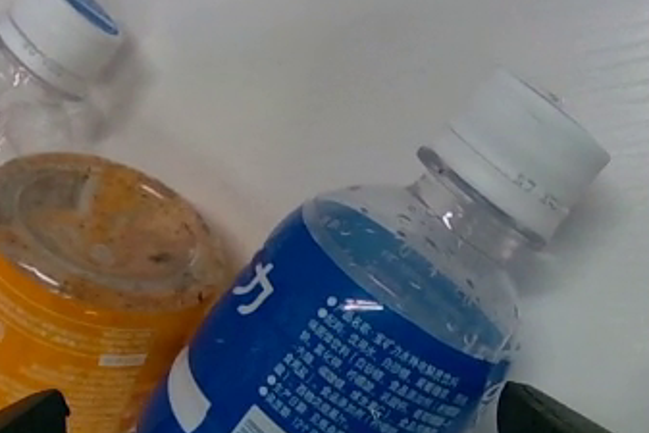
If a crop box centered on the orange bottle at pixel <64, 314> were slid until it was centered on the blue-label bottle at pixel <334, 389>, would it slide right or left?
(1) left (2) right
(2)
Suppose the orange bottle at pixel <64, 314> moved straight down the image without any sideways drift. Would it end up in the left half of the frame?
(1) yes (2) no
(1)
